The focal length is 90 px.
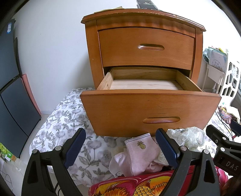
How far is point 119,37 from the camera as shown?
26.7 centimetres

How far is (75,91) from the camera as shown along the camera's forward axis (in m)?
0.792

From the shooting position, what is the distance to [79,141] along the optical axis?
0.295 feet

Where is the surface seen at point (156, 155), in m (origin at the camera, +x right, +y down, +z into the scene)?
(0.085, 0.120, 0.182)

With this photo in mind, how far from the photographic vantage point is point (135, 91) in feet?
0.579

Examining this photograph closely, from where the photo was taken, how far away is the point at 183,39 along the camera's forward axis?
0.747 feet

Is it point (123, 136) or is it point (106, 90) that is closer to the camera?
point (106, 90)

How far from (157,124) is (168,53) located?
0.266 meters

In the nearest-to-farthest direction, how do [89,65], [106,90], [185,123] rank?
[106,90] < [185,123] < [89,65]

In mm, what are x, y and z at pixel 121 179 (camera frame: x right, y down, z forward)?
(3, 144, 131)

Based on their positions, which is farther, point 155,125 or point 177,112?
point 155,125

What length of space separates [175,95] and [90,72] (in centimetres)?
73.6

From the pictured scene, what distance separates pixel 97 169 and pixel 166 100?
335mm

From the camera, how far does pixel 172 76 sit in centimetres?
43.3

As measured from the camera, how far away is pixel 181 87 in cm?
38.1

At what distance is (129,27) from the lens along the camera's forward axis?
0.792 feet

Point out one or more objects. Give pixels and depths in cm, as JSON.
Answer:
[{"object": "nightstand", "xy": [143, 49], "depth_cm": 28.7}, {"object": "pink pineapple sock", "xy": [140, 152], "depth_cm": 19.7}, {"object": "floral sheet", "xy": [65, 120], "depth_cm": 50.2}]

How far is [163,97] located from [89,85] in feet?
2.525
